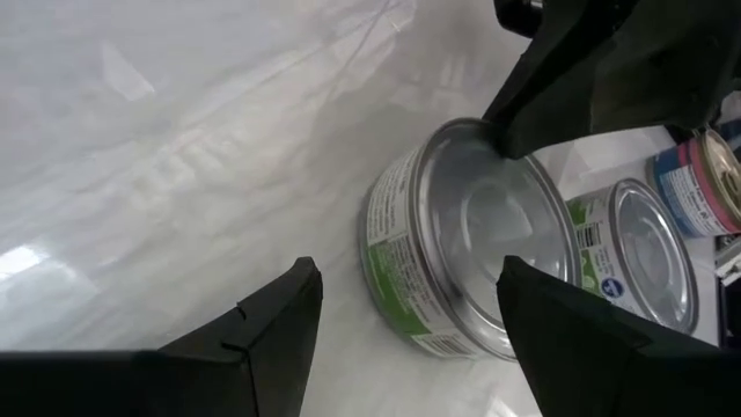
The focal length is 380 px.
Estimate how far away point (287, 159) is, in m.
0.130
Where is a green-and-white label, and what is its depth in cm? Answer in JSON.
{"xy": [410, 305], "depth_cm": 11.9}
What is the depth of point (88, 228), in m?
0.092
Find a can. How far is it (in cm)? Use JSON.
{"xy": [464, 207], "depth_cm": 12.9}
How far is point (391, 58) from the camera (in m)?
0.178
